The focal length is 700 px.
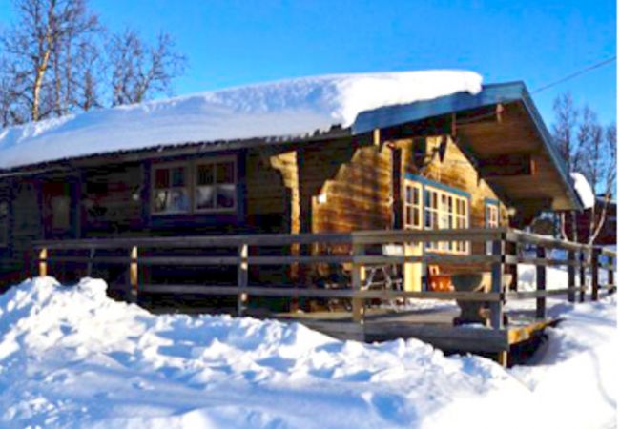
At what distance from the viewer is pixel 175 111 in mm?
12367

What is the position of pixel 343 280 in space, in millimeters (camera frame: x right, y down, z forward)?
(542, 1062, 11195)

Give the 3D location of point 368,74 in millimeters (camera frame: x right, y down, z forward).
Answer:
(1001, -2384, 11922)

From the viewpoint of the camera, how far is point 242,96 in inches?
465

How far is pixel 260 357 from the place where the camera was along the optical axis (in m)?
6.93

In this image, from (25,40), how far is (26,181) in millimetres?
19927

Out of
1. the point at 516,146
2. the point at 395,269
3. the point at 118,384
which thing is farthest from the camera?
the point at 516,146

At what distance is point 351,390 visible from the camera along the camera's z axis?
5.81 m

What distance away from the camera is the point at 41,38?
3167 centimetres

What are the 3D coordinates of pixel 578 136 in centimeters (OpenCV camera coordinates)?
(1892, -548, 4925)

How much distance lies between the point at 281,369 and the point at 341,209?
5.87 m

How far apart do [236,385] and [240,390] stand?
14 cm

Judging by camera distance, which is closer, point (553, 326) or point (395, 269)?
point (553, 326)

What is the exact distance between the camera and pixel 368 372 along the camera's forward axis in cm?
638

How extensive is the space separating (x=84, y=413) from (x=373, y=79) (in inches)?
274

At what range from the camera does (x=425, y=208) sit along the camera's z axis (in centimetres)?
1498

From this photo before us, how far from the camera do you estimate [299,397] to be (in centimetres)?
566

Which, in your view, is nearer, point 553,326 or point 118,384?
point 118,384

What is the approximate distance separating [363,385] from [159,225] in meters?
7.22

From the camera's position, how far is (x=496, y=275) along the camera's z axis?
7.61m

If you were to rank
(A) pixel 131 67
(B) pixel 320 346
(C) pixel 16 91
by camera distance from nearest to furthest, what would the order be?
(B) pixel 320 346
(C) pixel 16 91
(A) pixel 131 67

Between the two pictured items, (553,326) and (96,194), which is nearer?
(553,326)

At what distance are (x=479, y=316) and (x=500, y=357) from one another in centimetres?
56
